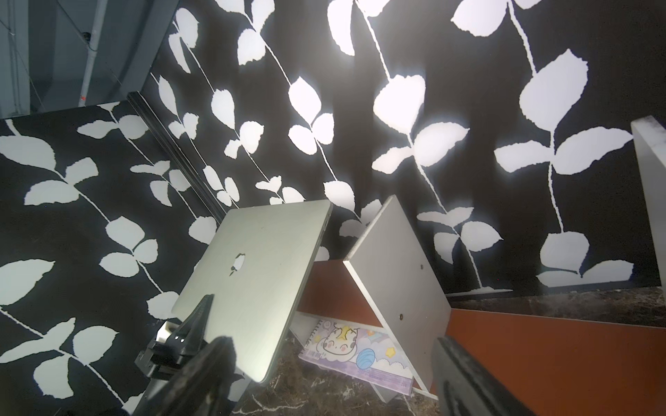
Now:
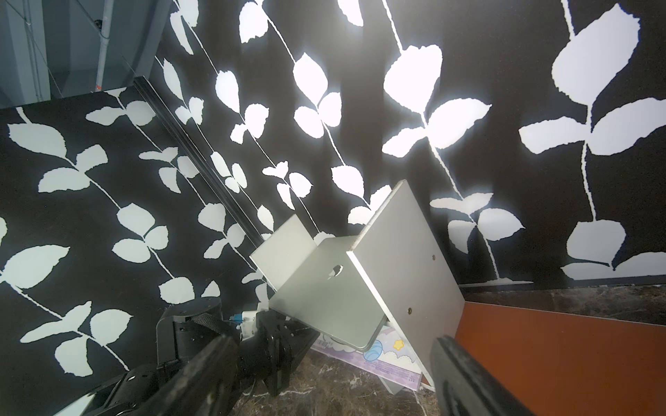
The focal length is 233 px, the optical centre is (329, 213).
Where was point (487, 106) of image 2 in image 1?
[466, 129]
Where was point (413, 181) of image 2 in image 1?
[401, 196]
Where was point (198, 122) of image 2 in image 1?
[191, 136]
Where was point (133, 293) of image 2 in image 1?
[119, 308]
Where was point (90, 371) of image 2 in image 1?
[70, 393]
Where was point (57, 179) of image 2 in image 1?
[44, 192]
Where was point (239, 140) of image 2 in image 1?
[233, 155]
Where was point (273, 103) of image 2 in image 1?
[268, 121]
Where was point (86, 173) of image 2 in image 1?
[76, 185]
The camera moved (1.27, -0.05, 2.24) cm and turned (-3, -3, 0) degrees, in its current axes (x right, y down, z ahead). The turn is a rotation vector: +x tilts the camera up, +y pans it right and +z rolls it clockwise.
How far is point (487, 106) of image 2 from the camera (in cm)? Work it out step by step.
Same point in image 1: (466, 129)
Lens distortion: small, but non-square pixels can throw off triangulation
Depth by eye ≈ 38.4 cm
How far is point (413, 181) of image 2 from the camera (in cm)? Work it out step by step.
Same point in image 1: (401, 196)
Lens distortion: small
Corrected for the turn = (401, 196) rotated by (3, 3, 0) degrees = (415, 183)
Parallax in x = 415 − 413 = 2 px, too small to triangulate
Depth by eye ≈ 51.3 cm
